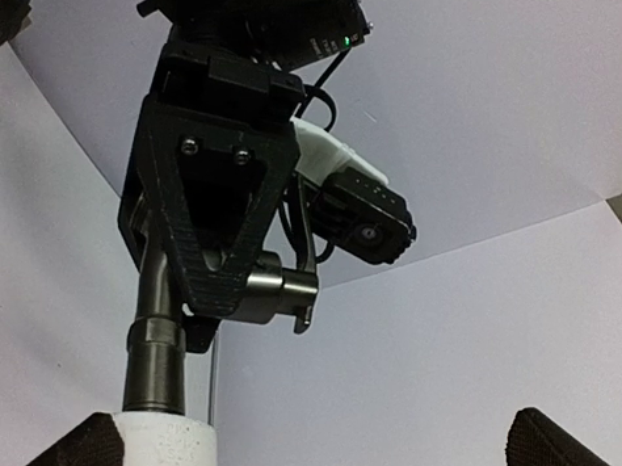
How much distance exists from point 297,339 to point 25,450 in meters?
0.622

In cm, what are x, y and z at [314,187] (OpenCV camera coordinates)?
(0.2, -2.2, 21.9)

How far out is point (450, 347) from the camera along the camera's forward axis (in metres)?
0.819

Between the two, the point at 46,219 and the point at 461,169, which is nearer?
the point at 46,219

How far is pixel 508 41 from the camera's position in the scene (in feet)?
2.000

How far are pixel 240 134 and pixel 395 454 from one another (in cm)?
71.2

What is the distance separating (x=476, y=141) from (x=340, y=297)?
450mm

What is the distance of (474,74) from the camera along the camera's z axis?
2.139 feet

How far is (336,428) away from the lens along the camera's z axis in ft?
2.574

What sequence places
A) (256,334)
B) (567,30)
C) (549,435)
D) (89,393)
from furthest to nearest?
(256,334), (567,30), (89,393), (549,435)

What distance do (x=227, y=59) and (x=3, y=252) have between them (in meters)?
0.453

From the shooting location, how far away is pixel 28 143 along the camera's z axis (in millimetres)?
545

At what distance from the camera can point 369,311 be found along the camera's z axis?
3.094ft

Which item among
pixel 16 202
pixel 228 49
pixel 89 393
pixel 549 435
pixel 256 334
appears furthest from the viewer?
pixel 256 334

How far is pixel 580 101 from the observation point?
0.685m

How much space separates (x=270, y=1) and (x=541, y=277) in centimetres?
80.0

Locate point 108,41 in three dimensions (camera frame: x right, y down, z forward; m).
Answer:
(-0.294, -0.273, 0.568)

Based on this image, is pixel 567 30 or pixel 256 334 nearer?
pixel 567 30

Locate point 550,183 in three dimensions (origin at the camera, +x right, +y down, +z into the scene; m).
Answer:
(0.482, -0.096, 0.821)

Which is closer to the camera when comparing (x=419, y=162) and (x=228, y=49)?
(x=228, y=49)

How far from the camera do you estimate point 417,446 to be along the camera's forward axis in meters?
0.712

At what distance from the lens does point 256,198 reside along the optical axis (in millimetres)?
165

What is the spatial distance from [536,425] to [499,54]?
26.60 inches
